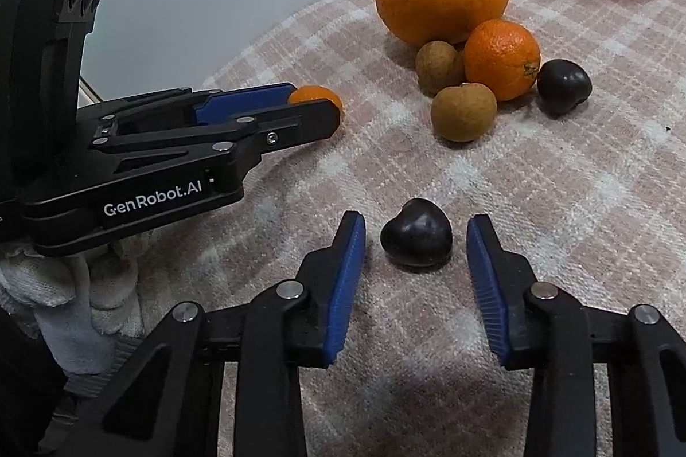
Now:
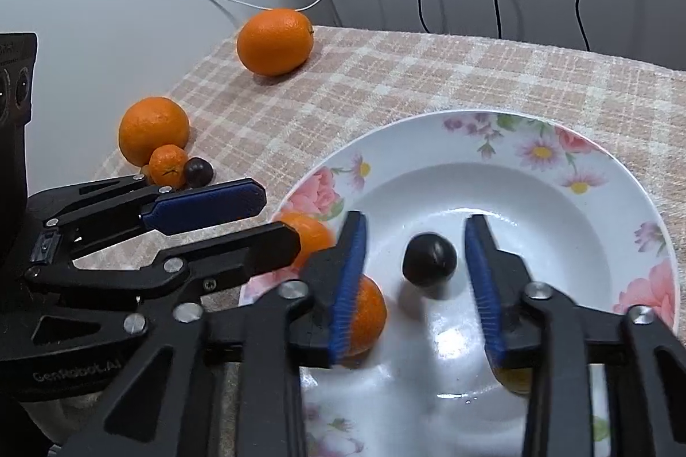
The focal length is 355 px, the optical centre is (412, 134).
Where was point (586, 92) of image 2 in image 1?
out of view
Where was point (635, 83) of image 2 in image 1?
out of view
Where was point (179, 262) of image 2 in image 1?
on the gripper
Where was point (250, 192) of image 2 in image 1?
moved
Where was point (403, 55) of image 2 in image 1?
out of view
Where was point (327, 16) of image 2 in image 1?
out of view
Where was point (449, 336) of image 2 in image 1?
out of view
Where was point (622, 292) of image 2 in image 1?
out of view
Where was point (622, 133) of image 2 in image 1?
out of view
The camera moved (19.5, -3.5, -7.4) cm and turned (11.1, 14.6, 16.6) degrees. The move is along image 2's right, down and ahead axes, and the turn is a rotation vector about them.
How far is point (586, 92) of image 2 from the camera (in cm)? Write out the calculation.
Same point in image 1: out of view, so can't triangulate
Depth ≈ 21.4 cm
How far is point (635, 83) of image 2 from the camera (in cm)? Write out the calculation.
Same point in image 1: out of view, so can't triangulate
Depth ≈ 20.7 cm
